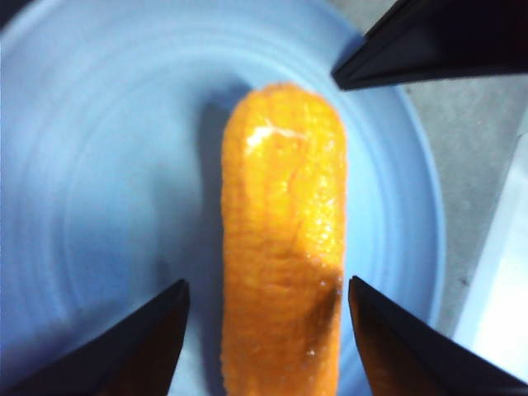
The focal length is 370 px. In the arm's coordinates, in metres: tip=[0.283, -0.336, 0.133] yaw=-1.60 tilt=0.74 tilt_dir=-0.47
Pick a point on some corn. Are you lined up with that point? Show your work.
Corn: pixel (285, 247)
Going straight down, the gripper lands at: (271, 288)
Gap right in the picture ≈ 0.004 m
Gap up in the picture ≈ 0.013 m
Picture right, in the arm's axes = (cos(yaw), sin(yaw)) = (cos(-1.60), sin(-1.60)) = (-0.029, -1.000)
Picture up, in the arm's axes = (-sin(yaw), cos(yaw)) = (1.000, -0.029)
Move = gap right × picture right + gap up × picture up = 0.004 × (-0.029, -1.000) + 0.013 × (1.000, -0.029) = (0.013, -0.004) m
Target = tip + move = (0.283, -0.336) + (0.013, -0.004) = (0.296, -0.340) m
Distance to move = √(0.013² + (-0.004)²) = 0.014 m
Lined up (within 0.02 m)? 0.014 < 0.02, so yes
